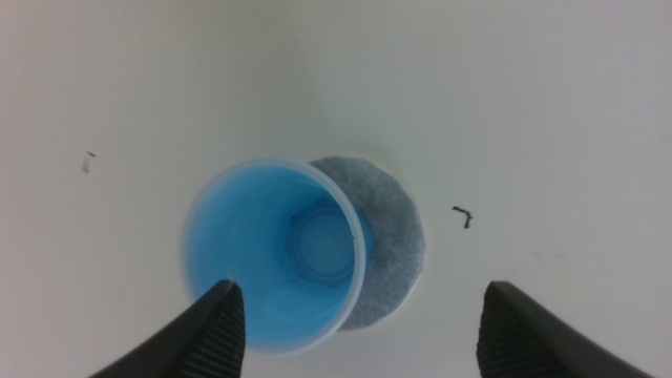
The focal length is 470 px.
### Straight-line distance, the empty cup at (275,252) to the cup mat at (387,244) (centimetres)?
It's about 5.9 centimetres.

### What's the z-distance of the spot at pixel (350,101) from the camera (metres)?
It's about 0.265 metres away.

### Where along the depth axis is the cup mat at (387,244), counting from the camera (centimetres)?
Around 25.0 centimetres.

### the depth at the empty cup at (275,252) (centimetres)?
Approximately 24.9 centimetres.

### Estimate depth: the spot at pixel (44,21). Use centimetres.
That's 30.5 centimetres.

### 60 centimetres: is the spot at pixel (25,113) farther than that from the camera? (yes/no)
no

